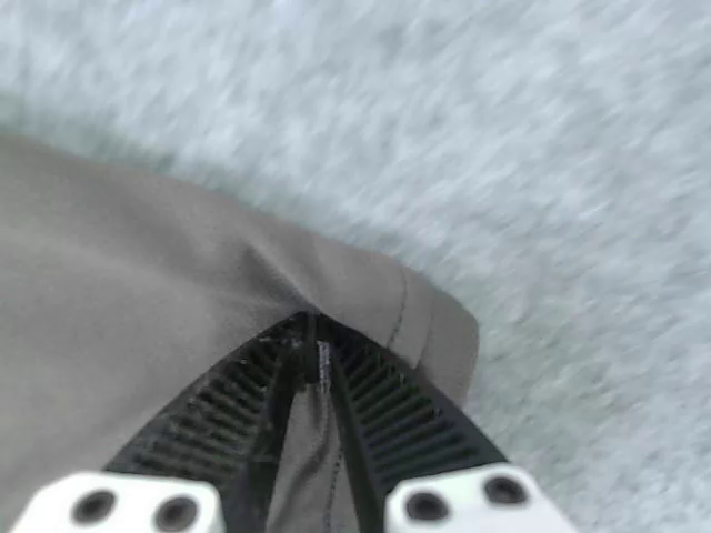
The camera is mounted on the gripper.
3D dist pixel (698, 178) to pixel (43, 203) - 13.8 cm.
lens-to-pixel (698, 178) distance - 11.1 cm.
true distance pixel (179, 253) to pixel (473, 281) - 6.6 cm.
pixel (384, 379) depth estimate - 10.6 cm.
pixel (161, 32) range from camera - 9.5 cm.
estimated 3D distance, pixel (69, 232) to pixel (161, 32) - 4.4 cm.
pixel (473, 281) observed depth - 11.8 cm.
